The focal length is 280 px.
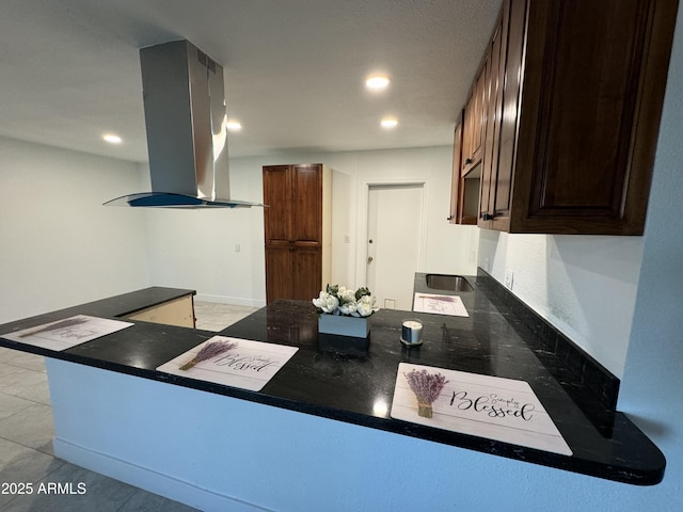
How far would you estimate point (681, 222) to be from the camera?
28.7 inches

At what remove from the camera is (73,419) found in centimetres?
162

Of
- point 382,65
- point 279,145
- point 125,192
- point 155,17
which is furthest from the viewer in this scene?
point 125,192

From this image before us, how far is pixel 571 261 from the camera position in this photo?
111 cm

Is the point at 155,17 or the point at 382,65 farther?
the point at 382,65

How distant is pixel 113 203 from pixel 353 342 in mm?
1489

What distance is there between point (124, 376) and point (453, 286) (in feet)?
8.70

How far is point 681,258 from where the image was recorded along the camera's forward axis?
73 cm

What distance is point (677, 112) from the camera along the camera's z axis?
70 centimetres

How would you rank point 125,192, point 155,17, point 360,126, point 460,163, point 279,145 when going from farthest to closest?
point 125,192 > point 279,145 > point 360,126 > point 460,163 > point 155,17

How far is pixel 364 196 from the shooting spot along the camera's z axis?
3836 millimetres

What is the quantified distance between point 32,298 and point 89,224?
3.91 ft

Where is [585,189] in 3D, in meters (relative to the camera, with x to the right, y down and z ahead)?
(0.69, -0.19, 0.79)

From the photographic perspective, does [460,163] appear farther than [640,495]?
Yes

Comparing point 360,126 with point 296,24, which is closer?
point 296,24

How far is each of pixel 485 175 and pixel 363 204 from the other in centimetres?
257

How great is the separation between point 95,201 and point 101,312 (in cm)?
357

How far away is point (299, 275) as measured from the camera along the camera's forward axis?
376 cm

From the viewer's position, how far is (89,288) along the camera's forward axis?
4227 mm

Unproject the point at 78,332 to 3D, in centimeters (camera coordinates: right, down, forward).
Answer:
(-131, 38, 138)

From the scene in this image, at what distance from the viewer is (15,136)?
320 centimetres

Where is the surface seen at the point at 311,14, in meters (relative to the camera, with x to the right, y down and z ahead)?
(-0.13, -1.05, 1.21)

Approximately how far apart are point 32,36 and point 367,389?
7.48 ft
